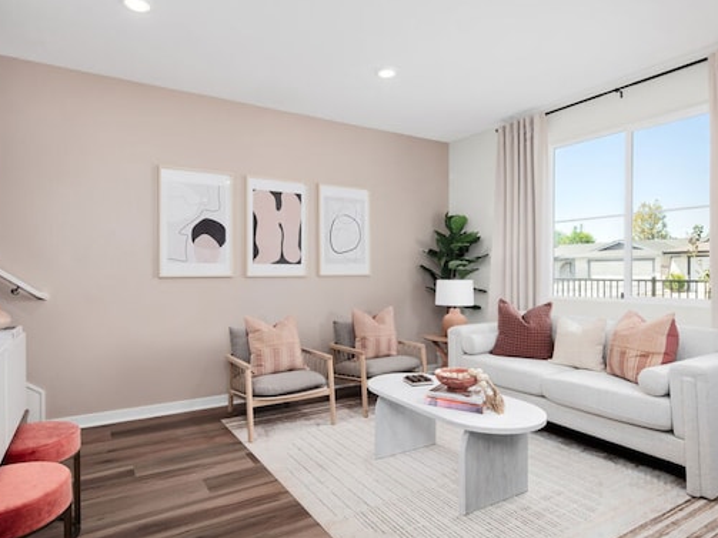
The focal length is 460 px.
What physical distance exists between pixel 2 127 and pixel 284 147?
220cm

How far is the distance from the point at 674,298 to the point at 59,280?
474 centimetres

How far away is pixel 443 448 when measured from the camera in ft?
10.1

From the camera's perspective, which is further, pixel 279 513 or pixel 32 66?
pixel 32 66

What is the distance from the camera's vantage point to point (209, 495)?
2.45 meters

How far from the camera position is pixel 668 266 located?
377 cm

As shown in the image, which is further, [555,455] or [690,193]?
[690,193]

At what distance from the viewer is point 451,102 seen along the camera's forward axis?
169 inches

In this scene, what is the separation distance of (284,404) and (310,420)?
1.63 ft

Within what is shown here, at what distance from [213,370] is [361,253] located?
6.21ft

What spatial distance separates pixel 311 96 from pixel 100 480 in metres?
3.30

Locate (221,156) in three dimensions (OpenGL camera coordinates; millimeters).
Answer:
(-1224, 1001, -4083)

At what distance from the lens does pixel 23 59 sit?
130 inches

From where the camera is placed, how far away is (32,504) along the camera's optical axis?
138 centimetres

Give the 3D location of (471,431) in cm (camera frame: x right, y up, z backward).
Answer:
(56, -81, -229)

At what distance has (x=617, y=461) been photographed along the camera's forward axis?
2.92m

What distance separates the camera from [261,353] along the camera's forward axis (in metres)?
3.63

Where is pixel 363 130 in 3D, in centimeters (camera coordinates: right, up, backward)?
(4, 147, -494)

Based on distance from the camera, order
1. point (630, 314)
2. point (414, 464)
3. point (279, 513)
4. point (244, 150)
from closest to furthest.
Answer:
point (279, 513)
point (414, 464)
point (630, 314)
point (244, 150)

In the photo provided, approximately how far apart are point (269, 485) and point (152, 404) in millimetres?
1680

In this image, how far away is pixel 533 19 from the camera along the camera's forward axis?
2.91 m

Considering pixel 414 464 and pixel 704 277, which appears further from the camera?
pixel 704 277

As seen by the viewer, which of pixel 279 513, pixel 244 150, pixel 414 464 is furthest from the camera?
pixel 244 150
